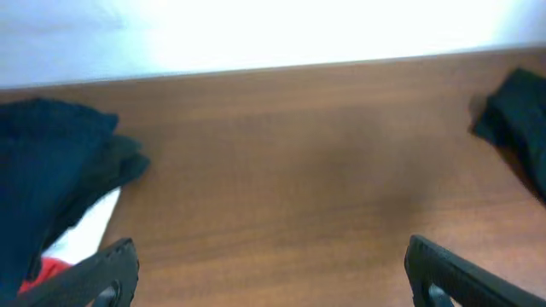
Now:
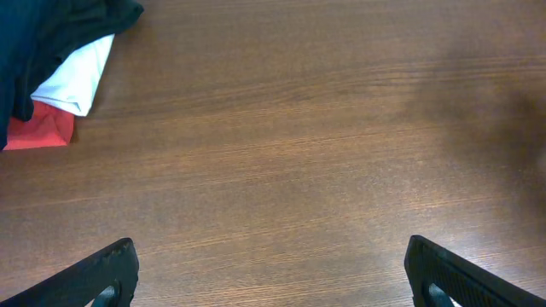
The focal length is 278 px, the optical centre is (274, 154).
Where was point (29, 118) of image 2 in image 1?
[36, 276]
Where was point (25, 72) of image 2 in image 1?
[41, 242]
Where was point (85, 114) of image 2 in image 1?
hidden
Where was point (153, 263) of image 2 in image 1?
out of view
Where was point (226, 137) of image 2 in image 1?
[217, 287]
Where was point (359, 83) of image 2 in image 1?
[338, 228]
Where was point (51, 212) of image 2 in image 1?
out of view
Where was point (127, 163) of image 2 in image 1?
out of view
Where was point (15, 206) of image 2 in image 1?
out of view
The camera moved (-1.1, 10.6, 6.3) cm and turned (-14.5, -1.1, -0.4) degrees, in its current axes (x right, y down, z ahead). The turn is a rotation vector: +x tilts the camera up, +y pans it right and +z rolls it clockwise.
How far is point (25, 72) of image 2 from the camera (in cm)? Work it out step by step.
Match in image 1: (41, 242)
Lens distortion: small
Without the rotation = (41, 242) rotated by (14.5, 1.1, 0.4) degrees = (60, 167)
Disparity in y = 167 - 72 = 95 px
Pixels from centre = 167 - 154 = 13 px
Depth = (focal length × move down - pixels from centre × move ahead) / disparity = (278 × 10.6 - 13 × 6.3) / 95 = (2946.8 - 81.9) / 95 = 2864.9 / 95 = 30.2 cm
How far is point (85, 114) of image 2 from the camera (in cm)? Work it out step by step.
Match in image 1: hidden, so can't triangulate
Estimated depth ≈ 36.1 cm
